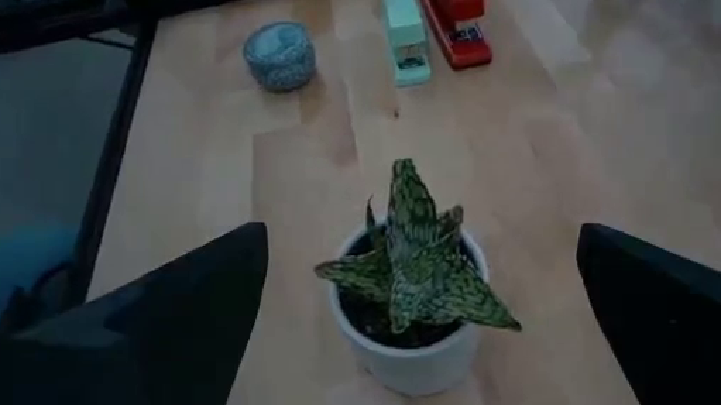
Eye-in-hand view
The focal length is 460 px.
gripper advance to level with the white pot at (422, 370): 68mm.
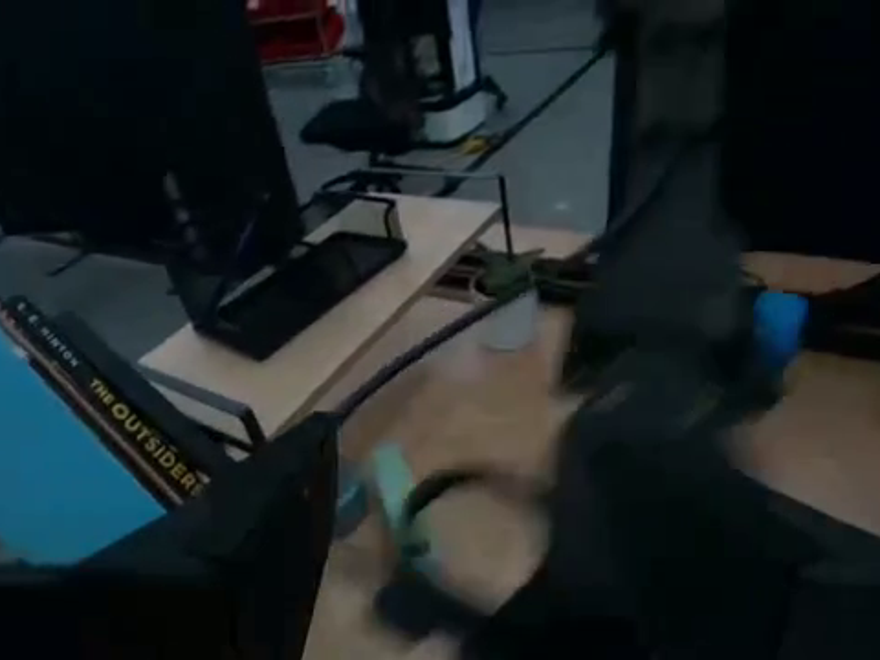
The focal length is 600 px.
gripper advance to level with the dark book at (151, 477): 220mm.
